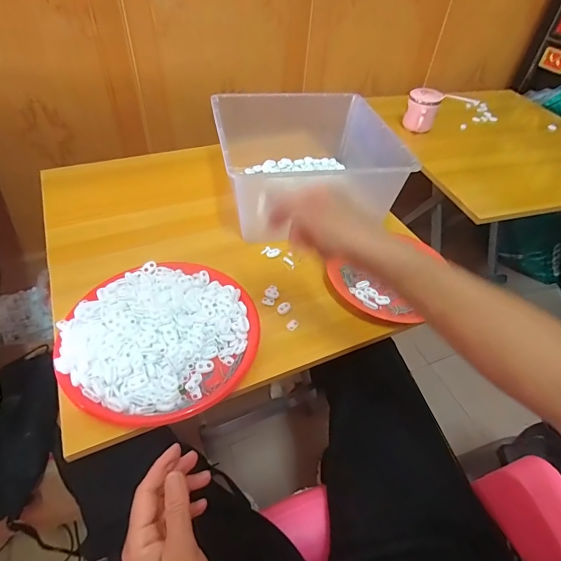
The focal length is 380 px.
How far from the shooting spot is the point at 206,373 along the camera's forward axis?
1.514ft

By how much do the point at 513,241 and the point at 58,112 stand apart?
139.6cm

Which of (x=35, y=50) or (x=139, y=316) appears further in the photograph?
(x=35, y=50)

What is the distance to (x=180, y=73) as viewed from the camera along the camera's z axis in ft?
2.931

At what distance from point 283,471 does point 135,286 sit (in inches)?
22.40

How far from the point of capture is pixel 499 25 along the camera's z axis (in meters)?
1.116

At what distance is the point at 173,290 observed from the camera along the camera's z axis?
0.509m

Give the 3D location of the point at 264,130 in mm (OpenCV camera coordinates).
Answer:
(-32, -310, 777)

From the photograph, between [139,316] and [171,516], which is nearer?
[171,516]

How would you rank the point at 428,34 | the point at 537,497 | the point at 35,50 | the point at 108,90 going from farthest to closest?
the point at 428,34, the point at 108,90, the point at 35,50, the point at 537,497

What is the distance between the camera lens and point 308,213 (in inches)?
14.34

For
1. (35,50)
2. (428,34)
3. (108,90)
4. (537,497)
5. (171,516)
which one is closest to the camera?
(171,516)

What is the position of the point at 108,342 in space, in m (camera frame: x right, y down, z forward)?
(-0.198, 0.072, 0.434)

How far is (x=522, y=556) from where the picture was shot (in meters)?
0.408

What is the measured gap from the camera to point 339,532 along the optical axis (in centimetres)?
47.7

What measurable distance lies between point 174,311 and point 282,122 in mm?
486

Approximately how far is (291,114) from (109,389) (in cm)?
61.4

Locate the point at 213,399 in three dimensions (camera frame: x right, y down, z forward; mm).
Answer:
(-79, 139, 441)

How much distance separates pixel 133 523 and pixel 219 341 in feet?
0.722

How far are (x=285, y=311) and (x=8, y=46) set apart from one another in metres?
0.741

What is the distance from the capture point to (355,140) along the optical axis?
29.81 inches

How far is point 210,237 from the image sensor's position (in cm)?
65.6

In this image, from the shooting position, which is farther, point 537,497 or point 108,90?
point 108,90
